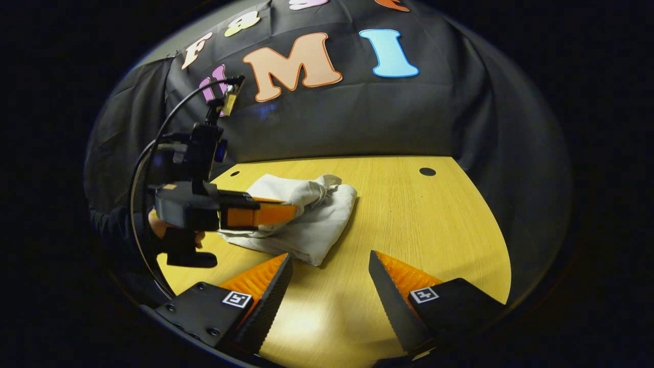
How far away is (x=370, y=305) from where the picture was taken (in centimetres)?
17.7

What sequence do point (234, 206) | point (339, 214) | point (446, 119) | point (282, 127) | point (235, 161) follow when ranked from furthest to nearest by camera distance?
point (235, 161) → point (282, 127) → point (446, 119) → point (339, 214) → point (234, 206)

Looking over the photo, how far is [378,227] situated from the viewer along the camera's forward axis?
1.062 ft

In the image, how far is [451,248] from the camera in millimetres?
222

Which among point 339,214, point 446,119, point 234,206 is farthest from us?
point 446,119

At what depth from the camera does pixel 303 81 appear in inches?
19.37

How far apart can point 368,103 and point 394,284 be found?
0.576 m

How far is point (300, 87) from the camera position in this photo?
0.510 meters

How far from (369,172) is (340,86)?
1.193ft

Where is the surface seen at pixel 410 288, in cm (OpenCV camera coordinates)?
(5.4, 7.4, 7.9)

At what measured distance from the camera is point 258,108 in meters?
0.602

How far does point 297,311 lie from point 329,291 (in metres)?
0.066

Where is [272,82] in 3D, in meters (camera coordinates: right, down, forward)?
(-0.227, -0.488, 0.512)

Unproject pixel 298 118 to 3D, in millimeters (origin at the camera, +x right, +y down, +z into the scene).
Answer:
(-120, -317, 602)

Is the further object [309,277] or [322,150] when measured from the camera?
[322,150]

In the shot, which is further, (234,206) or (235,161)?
(235,161)

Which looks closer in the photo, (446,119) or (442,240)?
(442,240)

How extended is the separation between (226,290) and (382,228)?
0.306 meters

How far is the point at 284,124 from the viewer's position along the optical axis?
0.635 m

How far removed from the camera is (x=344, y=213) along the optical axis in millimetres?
328

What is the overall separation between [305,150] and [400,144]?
15.66 inches

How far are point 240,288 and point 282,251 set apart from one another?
21.6 centimetres

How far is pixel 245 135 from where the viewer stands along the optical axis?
0.713m
